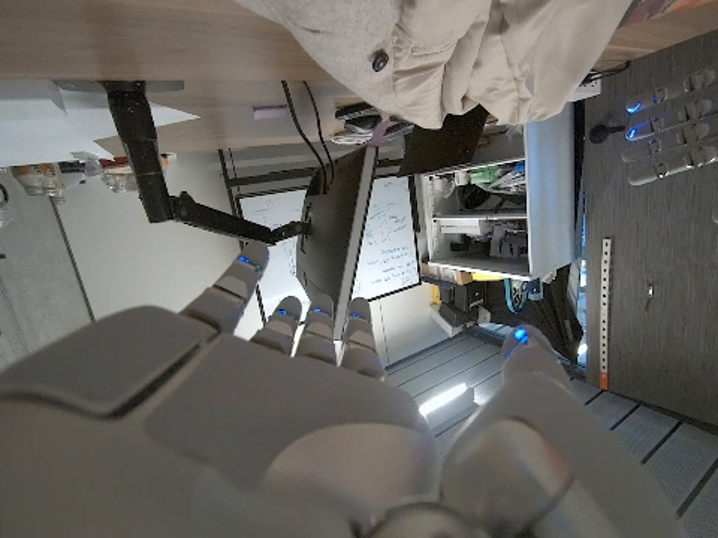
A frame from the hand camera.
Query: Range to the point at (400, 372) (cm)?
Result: 266cm.
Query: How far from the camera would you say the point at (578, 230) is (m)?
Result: 1.91m.
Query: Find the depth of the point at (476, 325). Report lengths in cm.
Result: 272cm.
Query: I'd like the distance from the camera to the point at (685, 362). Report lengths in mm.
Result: 1552mm.
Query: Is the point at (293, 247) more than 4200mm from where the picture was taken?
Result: No.
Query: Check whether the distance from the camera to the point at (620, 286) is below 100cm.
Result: No.
